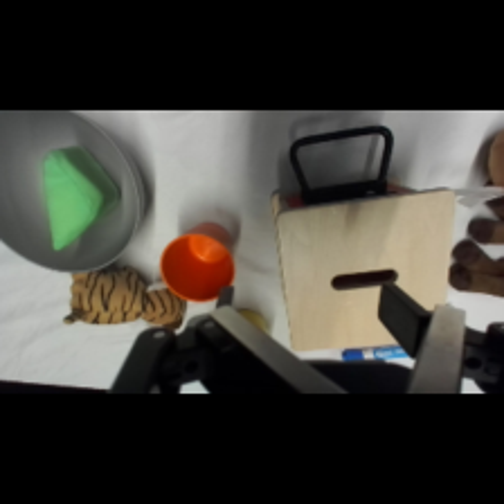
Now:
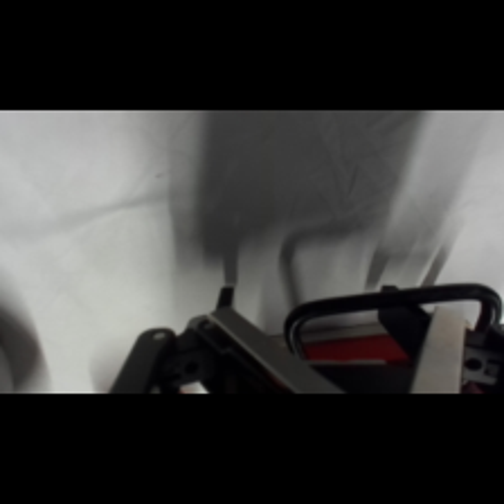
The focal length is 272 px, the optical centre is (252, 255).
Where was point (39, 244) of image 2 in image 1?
[170, 123]
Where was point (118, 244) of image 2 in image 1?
[207, 124]
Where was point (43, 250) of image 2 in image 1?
[171, 127]
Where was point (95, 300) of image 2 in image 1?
[190, 160]
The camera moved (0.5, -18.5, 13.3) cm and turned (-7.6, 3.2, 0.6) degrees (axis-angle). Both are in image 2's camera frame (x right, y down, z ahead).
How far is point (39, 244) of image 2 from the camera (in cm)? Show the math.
Match in image 1: (170, 123)
Lens distortion: small
With the camera's turn undone = (170, 123) rotated by (7.6, -3.2, -0.6) degrees = (144, 73)
Parallax in y = 73 − 244 = -171 px
Pixels from centre = 73 − 255 = -182 px
Depth = (focal length × move down − pixels from centre × move ahead) ÷ parallax = (272 × (-18.5) − (-182) × 13.3) ÷ (-171) = (-5032 − (-2420.6)) ÷ (-171) = -2611.4 ÷ (-171) = 15.3 cm
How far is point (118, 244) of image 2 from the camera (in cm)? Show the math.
Match in image 1: (207, 124)
Lens distortion: small
With the camera's turn undone = (207, 124) rotated by (7.6, -3.2, -0.6) degrees = (185, 75)
Parallax in y = 75 − 244 = -169 px
Pixels from centre = 75 − 255 = -180 px
Depth = (focal length × move down − pixels from centre × move ahead) ÷ parallax = (272 × (-18.5) − (-180) × 13.3) ÷ (-169) = (-5032 − (-2394)) ÷ (-169) = -2638 ÷ (-169) = 15.6 cm
